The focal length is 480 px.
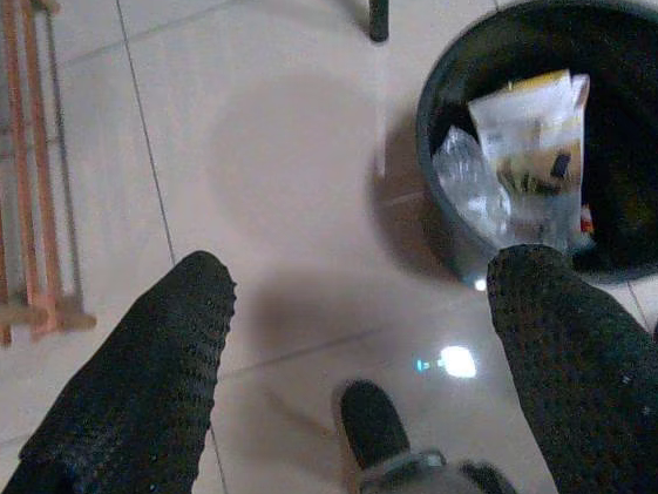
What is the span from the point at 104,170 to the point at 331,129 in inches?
13.68

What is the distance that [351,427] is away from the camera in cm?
58.8

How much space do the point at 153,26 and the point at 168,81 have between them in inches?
4.11

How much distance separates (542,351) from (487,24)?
16.43 inches

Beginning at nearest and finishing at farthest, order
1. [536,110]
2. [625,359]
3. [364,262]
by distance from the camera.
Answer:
1. [625,359]
2. [536,110]
3. [364,262]

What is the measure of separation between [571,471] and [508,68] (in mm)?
499

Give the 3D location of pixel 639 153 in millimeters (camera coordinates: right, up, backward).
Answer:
(309, 93, -471)

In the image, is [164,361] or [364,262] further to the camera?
[364,262]

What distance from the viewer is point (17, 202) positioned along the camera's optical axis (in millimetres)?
709

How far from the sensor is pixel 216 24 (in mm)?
735

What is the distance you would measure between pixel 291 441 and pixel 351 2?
2.075 feet

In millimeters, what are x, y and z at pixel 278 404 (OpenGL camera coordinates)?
(-66, -204, -618)

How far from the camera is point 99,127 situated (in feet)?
2.371

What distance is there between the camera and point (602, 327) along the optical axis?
6.9 cm

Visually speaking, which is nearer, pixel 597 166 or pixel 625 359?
pixel 625 359

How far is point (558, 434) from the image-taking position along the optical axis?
7.5 centimetres

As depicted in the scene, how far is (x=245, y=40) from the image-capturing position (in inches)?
28.45

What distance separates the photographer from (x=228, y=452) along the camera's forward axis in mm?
612

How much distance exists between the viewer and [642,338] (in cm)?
6.7

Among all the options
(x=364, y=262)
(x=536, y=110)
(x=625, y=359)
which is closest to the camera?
(x=625, y=359)

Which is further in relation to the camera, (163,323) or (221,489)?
(221,489)

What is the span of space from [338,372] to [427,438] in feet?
0.442

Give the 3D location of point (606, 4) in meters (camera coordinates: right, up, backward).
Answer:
(0.240, 0.210, -0.405)
